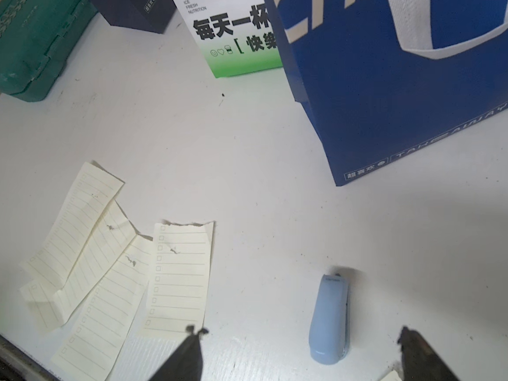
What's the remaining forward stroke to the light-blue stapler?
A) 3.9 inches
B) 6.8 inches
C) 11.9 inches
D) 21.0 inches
A
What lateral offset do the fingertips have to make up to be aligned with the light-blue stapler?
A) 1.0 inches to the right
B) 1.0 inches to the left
A
